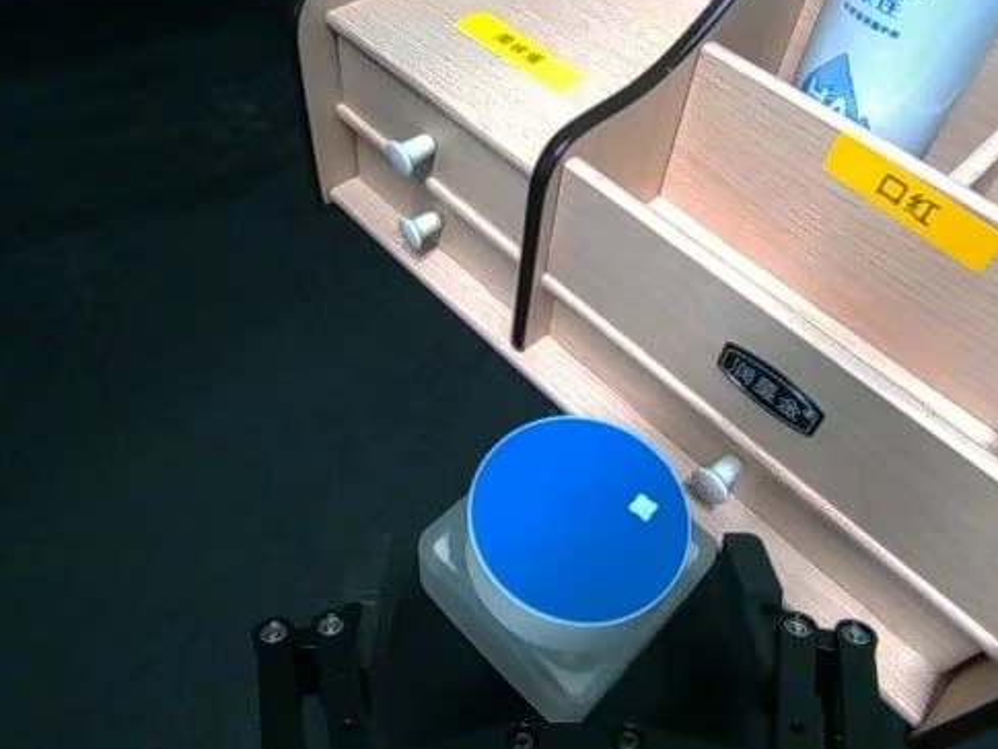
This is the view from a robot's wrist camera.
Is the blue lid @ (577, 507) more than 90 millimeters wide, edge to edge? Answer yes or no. No.
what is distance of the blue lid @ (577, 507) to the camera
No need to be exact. 19 centimeters.
